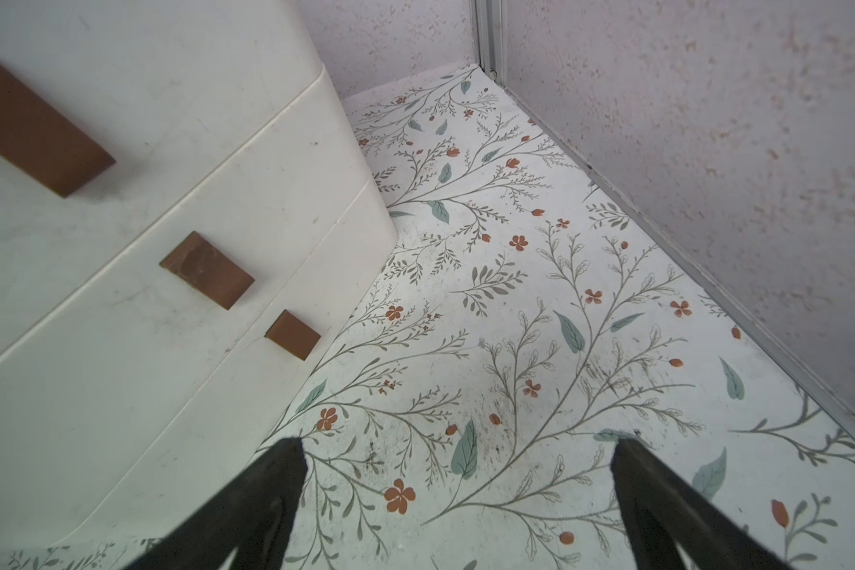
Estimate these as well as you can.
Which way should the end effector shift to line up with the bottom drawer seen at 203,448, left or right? left
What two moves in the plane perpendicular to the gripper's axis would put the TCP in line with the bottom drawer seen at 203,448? left 161 millimetres, then down 93 millimetres
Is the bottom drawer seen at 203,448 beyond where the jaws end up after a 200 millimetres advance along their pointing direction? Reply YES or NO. NO
